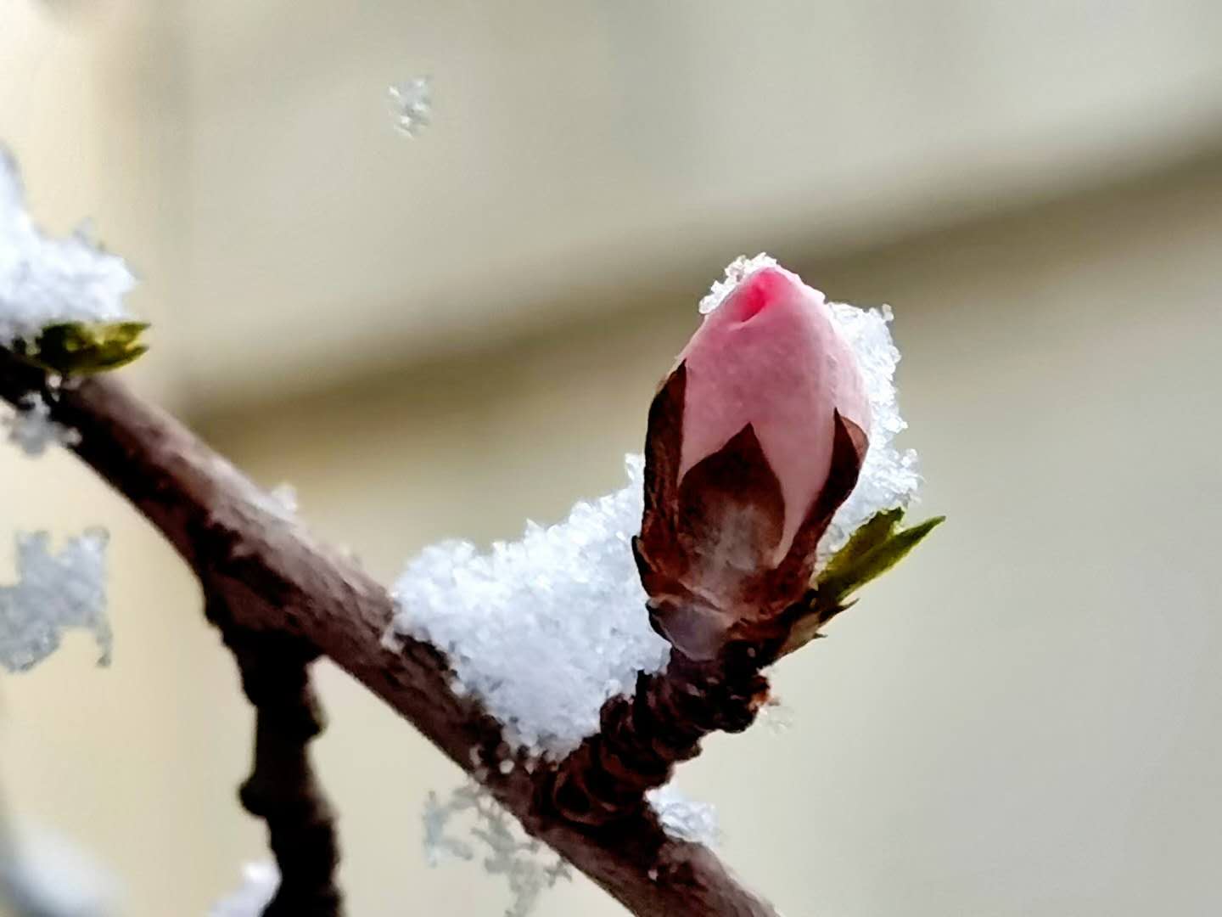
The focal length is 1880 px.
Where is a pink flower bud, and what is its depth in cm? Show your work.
Pixel: (748, 461)
Edges: (693, 655), (796, 278)
Apparent size = sqrt((796 - 693)^2 + (655 - 278)^2) = 391 px
Physical size ≈ 1.4 cm
Distance from the camera = focal length * physical size / apparent size = 1880 * 1.4 / 391 = 6.7 cm
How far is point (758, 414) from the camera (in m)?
0.065
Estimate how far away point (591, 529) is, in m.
0.086
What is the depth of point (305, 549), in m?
0.096
